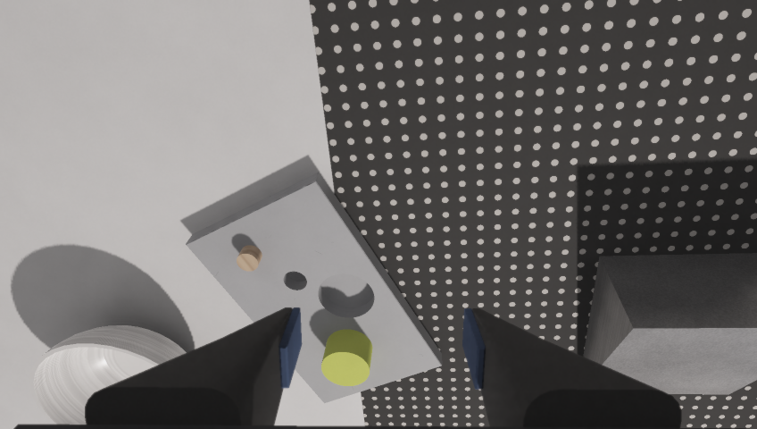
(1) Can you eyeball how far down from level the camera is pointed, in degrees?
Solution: Approx. 58 deg
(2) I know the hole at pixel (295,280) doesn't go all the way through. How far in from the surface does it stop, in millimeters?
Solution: Approx. 9 mm
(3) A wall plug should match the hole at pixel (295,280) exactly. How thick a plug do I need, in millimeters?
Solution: Approx. 15 mm
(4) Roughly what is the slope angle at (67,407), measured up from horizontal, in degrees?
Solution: Approx. 69 deg
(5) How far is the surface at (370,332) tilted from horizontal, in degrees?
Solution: Approx. 1 deg
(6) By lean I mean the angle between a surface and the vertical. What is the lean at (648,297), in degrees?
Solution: Approx. 0 deg
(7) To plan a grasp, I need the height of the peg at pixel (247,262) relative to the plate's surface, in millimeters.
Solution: Approx. 9 mm
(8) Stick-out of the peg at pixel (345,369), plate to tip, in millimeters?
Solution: Approx. 21 mm
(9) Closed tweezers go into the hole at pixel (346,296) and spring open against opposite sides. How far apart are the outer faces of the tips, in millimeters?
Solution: Approx. 37 mm
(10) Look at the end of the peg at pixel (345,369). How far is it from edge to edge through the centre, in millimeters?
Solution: Approx. 32 mm
